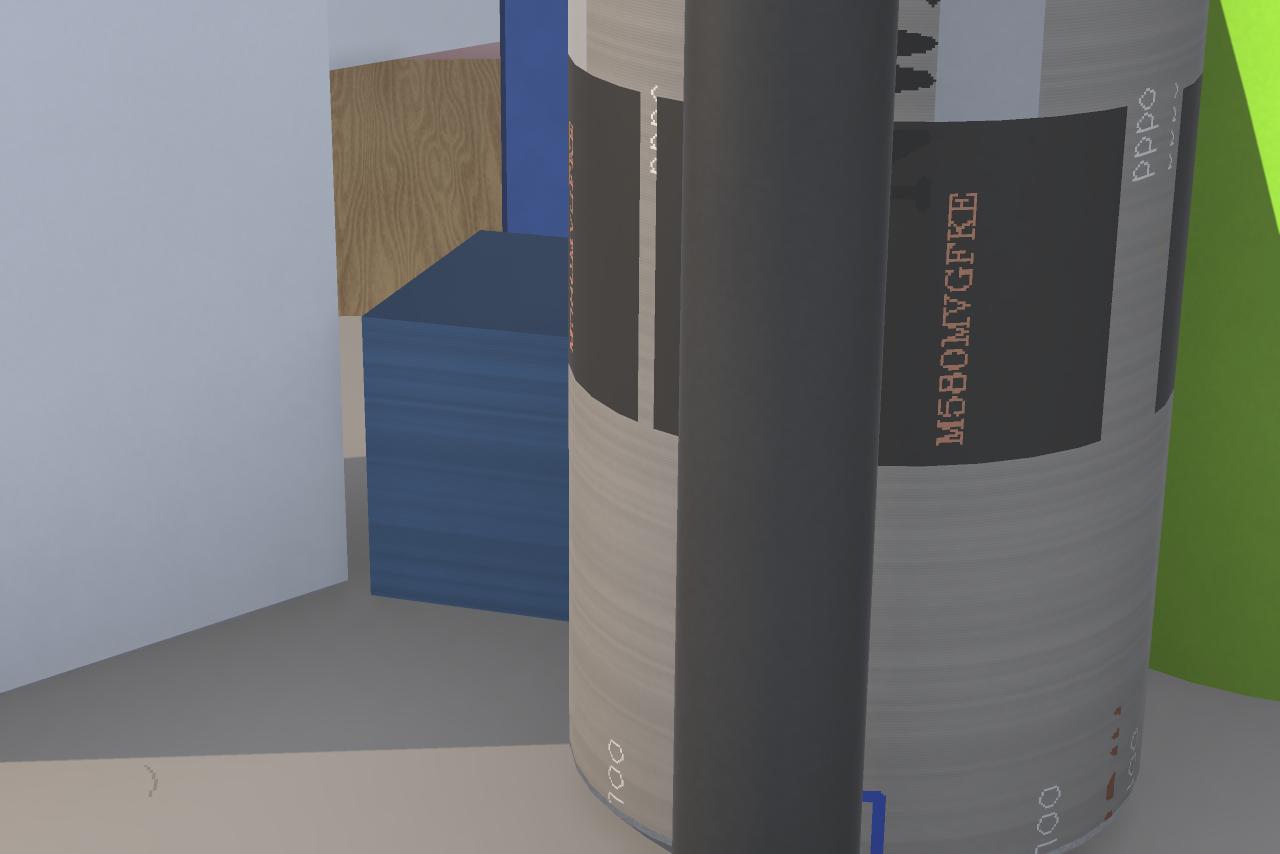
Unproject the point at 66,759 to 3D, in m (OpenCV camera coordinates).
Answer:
(-0.068, 0.039, 0.280)

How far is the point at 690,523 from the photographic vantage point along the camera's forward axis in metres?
0.206

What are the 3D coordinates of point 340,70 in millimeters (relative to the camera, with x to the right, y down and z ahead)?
(-570, -678, 4504)

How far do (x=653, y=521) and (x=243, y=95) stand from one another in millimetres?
89

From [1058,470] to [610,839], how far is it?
0.221 feet

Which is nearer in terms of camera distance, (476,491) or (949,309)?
(949,309)

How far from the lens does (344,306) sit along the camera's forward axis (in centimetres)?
308.3

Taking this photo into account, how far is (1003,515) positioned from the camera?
0.234 metres

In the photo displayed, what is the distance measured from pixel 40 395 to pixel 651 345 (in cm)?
8.9

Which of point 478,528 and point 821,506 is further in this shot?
point 478,528

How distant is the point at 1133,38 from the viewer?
224 millimetres

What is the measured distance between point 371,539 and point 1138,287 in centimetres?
12.5

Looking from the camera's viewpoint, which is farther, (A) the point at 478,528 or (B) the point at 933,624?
(A) the point at 478,528

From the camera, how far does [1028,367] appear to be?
229 millimetres

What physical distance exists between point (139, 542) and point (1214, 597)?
0.446 ft

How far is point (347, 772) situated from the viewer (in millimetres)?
277

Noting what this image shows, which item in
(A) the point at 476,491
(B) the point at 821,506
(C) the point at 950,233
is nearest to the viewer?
(B) the point at 821,506

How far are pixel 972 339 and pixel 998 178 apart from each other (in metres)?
0.016

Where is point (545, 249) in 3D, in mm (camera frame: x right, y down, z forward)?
(-14, -26, 342)

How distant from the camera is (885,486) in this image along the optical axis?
9.10 inches

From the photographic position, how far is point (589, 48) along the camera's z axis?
0.237m

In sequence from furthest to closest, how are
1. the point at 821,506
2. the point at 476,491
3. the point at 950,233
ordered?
the point at 476,491, the point at 950,233, the point at 821,506

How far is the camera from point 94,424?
293 mm
